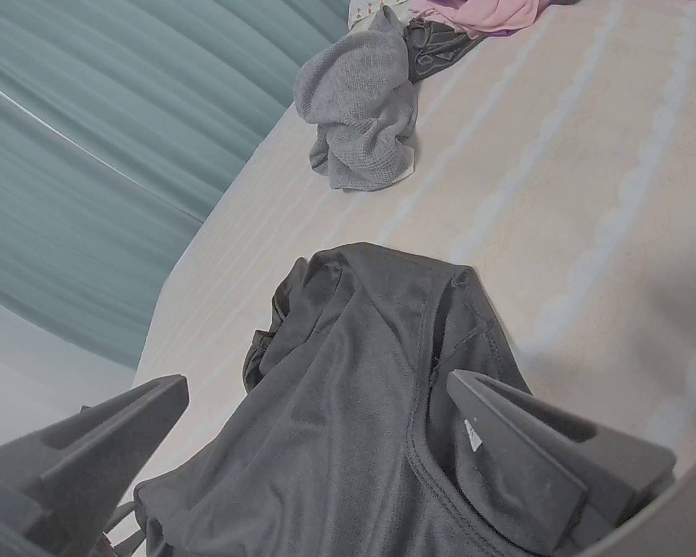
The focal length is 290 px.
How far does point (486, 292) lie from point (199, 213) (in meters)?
1.614

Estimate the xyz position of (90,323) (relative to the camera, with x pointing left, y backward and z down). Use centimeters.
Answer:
(190.9, -165.2, 41.2)

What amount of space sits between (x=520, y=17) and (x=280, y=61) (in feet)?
4.192

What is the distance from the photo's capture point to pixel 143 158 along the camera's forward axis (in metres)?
1.160

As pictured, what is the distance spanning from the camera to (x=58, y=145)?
0.933 metres

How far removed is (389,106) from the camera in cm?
28.3

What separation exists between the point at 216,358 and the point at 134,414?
0.378 metres

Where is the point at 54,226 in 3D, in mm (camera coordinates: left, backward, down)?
(1752, -1165, -252)

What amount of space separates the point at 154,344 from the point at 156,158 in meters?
0.984

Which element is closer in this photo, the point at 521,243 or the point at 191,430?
the point at 521,243

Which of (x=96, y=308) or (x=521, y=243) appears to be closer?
(x=521, y=243)

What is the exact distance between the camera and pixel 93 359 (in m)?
1.784

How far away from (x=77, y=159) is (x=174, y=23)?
884mm

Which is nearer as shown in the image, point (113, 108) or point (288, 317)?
point (288, 317)

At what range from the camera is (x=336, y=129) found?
287mm

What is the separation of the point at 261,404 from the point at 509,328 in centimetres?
21.3

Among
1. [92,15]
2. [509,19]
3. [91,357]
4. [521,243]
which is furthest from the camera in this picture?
[91,357]

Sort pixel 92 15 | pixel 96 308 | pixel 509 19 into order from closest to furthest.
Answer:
pixel 509 19 → pixel 92 15 → pixel 96 308

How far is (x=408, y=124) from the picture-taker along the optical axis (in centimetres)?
29.0

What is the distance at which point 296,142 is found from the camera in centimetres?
62.2

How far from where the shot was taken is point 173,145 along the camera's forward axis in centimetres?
117.8

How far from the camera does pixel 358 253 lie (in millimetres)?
242

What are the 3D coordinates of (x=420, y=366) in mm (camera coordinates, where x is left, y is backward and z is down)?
(-41, -161, 50)
